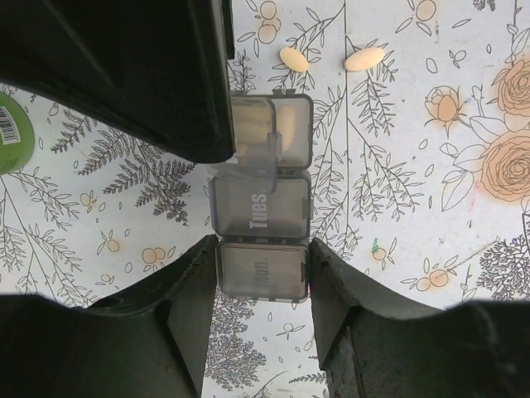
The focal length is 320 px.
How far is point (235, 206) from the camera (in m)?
0.126
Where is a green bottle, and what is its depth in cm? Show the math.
Location: (17, 137)
Endpoints: (17, 104), (17, 169)
Size in pixels = 169 − 104 = 65 px
Physical size ≈ 3.7 cm
Distance from the camera = focal length × physical size ÷ size in pixels = 320 × 3.7 ÷ 65 = 18.2 cm
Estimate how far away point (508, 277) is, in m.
0.199
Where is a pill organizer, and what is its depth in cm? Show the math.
Location: (260, 188)
Endpoints: (209, 197), (310, 198)
Size in pixels = √((310 − 209)² + (198 − 197)²) = 101 px
Physical size ≈ 3.9 cm
Distance from the camera = focal length × physical size ÷ size in pixels = 320 × 3.9 ÷ 101 = 12.4 cm
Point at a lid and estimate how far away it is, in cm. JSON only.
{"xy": [263, 271], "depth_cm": 13.4}
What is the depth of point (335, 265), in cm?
10.4
